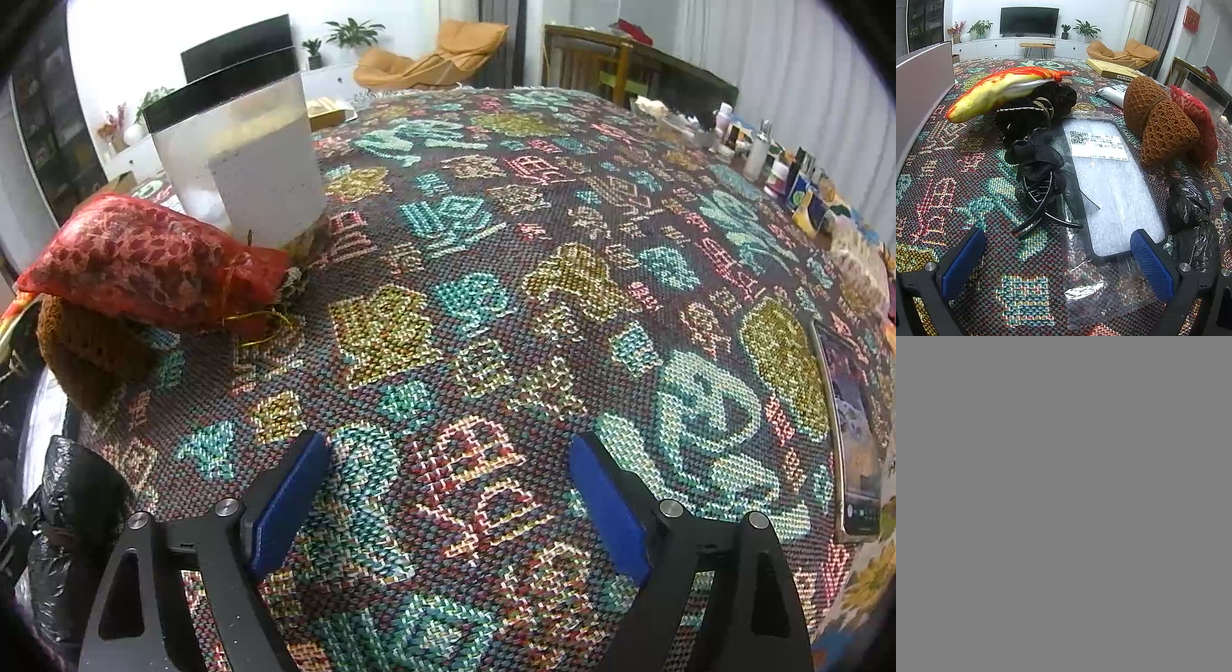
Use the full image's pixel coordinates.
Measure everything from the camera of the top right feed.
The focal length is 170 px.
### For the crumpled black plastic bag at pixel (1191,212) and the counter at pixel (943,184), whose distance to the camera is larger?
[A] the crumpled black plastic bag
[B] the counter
B

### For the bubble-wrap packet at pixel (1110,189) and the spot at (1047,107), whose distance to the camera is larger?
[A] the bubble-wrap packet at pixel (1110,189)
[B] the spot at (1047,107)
B

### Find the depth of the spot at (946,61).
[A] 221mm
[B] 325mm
A

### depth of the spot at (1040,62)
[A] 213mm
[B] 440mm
B

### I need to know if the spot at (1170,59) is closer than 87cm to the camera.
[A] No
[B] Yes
A

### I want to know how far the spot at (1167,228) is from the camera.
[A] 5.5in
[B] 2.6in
A

